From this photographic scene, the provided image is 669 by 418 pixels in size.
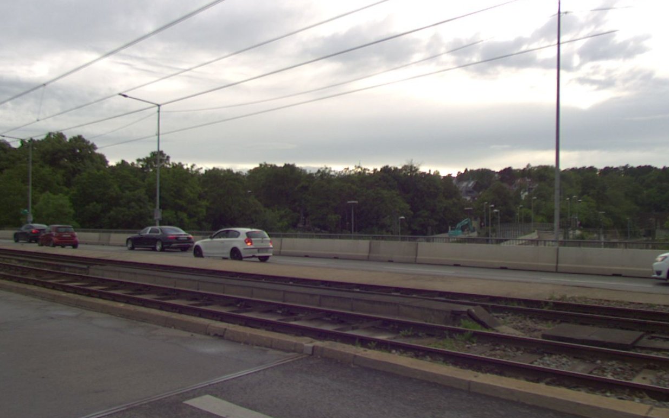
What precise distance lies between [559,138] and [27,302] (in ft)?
63.8

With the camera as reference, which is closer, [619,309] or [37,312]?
[37,312]

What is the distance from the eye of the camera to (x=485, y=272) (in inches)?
846

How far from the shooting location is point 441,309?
34.8ft

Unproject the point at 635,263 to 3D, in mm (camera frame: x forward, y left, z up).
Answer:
(18167, -10065, -1748)

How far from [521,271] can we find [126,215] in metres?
63.5

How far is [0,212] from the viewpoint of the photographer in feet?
228

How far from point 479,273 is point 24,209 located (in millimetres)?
64857

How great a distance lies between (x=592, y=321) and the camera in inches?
345

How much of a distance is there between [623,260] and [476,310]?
1100 cm

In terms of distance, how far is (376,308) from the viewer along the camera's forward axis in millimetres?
9638

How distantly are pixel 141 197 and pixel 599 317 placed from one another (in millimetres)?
71320

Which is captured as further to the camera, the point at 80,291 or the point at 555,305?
the point at 80,291

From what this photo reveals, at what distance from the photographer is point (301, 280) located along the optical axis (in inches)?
669

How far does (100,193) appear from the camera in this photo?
7348 cm

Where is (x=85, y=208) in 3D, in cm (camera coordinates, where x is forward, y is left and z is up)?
(7378, 3402, 1)

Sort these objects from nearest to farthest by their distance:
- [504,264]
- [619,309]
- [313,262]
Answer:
1. [619,309]
2. [504,264]
3. [313,262]

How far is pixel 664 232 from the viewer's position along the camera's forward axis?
66.3 ft

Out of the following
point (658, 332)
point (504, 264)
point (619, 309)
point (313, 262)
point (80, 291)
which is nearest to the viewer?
point (658, 332)

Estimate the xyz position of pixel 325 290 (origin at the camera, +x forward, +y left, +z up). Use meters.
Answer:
(14.45, 0.26, -2.11)

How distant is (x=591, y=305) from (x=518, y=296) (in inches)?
60.9

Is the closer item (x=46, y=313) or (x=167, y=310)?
(x=46, y=313)

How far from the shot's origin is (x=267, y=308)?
447 inches
